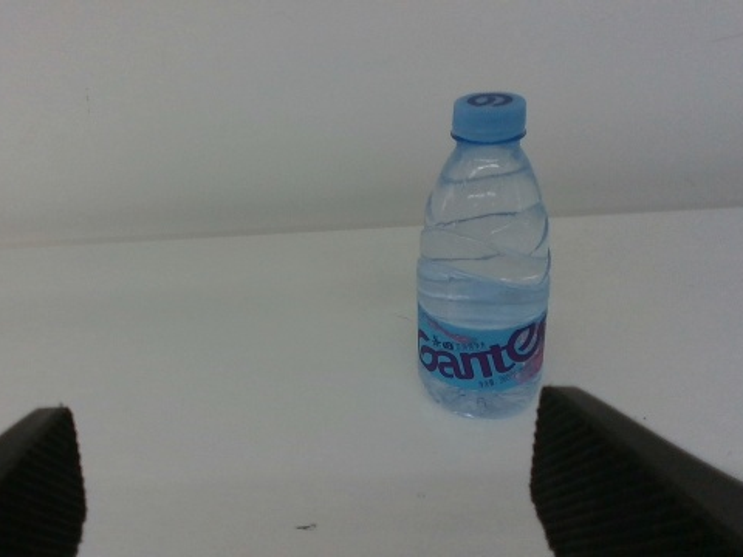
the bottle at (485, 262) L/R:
right
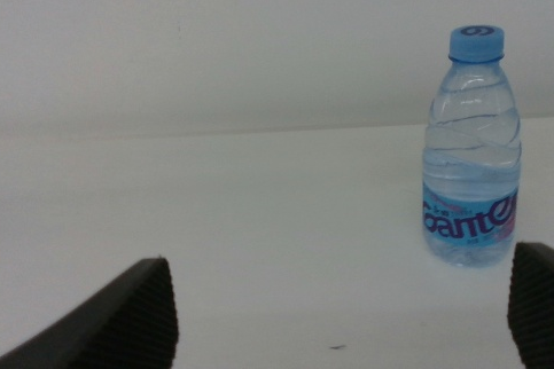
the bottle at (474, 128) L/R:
right
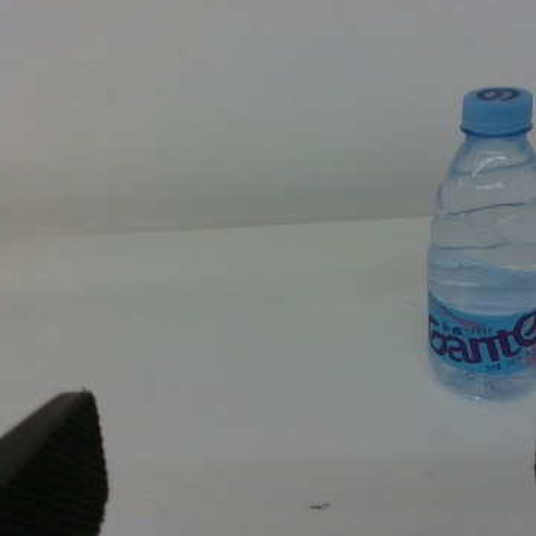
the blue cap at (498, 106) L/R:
right
